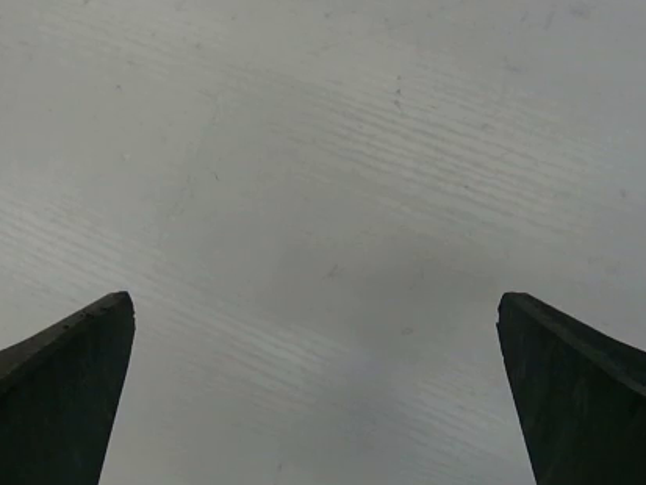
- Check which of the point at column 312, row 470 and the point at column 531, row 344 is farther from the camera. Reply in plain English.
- the point at column 312, row 470
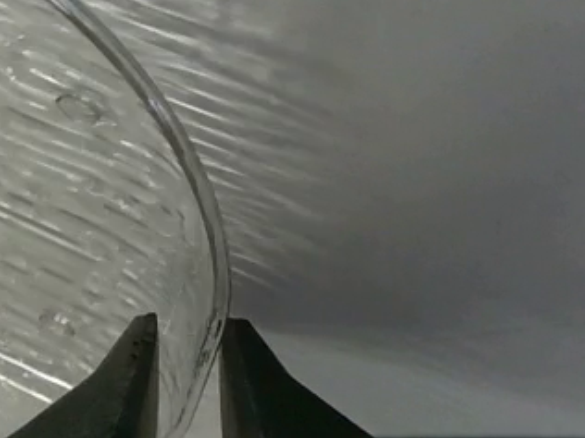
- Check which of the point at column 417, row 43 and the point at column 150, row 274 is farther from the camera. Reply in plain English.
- the point at column 150, row 274
